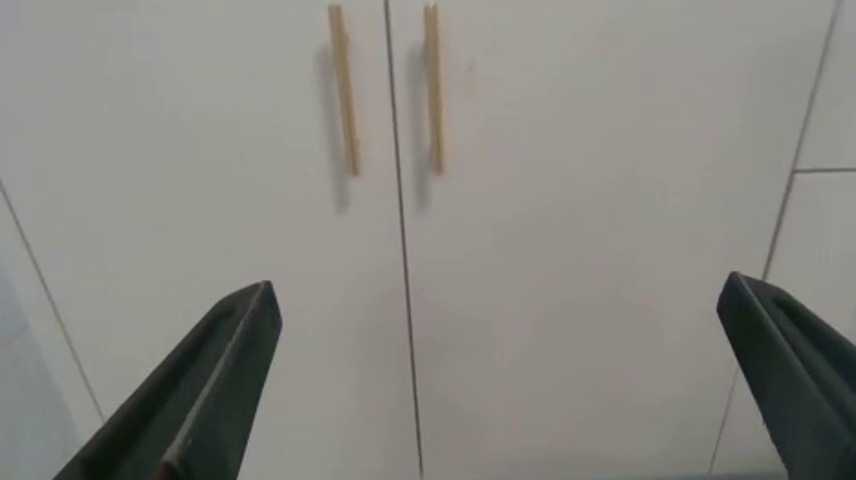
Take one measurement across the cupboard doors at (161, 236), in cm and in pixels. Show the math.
Physical span ≈ 39.0 cm
Endpoints: (28, 246), (399, 219)
Span in the image = √((399 - 28)² + (246 - 219)²) = 372 px
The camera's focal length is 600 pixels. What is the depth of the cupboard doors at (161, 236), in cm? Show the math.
Distance from the camera = focal length · physical span / span in the image = 600 · 39.0 / 372 = 62.9 cm
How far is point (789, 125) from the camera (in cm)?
56.6
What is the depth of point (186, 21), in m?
0.512
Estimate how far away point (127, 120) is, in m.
0.556
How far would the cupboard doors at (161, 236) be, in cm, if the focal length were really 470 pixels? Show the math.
Distance from the camera = focal length · physical span / span in the image = 470 · 39.0 / 372 = 49.3 cm
